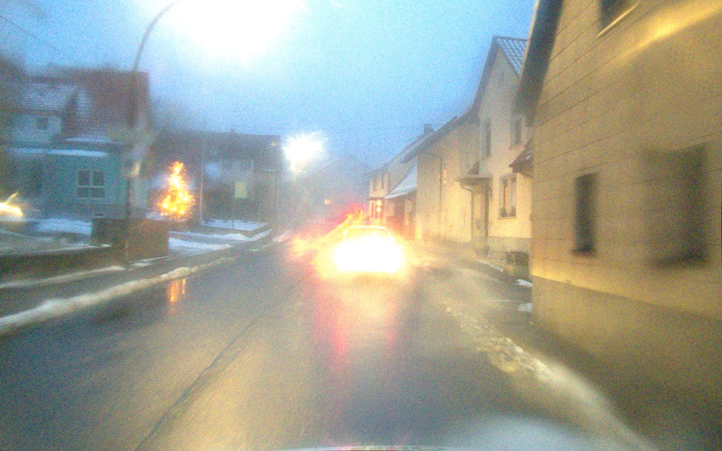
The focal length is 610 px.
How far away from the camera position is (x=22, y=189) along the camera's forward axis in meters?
33.8

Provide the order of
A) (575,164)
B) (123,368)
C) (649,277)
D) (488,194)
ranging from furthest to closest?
1. (488,194)
2. (575,164)
3. (123,368)
4. (649,277)

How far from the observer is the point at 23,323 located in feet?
27.8

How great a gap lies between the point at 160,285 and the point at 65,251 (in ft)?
6.98

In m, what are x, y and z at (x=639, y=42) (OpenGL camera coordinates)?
(2.61, 1.64, -5.82)

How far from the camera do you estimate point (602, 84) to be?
262 inches

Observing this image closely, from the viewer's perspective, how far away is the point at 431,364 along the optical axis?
674cm

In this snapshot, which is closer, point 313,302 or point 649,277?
point 649,277

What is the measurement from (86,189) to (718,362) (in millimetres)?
37690

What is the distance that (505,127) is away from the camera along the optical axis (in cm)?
2531

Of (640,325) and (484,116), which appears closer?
(640,325)

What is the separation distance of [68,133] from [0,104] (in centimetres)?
2094

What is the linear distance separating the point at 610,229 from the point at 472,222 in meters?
23.9

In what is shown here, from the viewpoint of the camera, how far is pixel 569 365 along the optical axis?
6.39 m

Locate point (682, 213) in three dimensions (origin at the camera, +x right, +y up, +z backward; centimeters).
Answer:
(272, 7, -524)

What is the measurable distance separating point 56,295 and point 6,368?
4.78m

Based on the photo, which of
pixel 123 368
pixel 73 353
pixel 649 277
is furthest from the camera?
pixel 73 353

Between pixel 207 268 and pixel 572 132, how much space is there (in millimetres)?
13244

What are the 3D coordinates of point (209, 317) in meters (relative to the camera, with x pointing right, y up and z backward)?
(-2.55, -1.47, -9.84)

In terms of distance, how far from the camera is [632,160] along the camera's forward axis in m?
5.93

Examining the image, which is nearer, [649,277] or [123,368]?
[649,277]

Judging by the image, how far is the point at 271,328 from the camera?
28.3ft

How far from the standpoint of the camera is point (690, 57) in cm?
493
